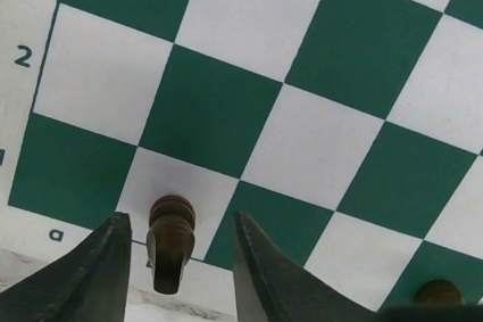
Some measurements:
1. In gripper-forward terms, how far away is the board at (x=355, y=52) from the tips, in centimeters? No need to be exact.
4 centimeters.
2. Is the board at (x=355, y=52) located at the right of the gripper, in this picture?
Yes.
